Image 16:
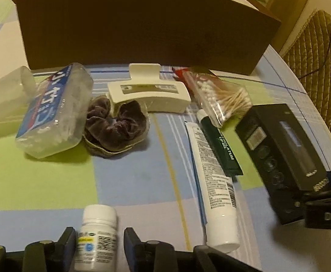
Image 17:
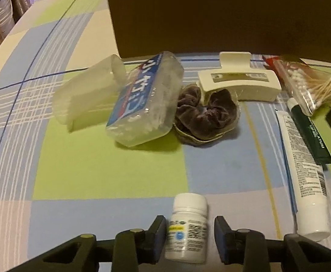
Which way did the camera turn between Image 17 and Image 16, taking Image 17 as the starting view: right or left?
Right
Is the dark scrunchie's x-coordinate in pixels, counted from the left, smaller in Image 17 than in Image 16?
No
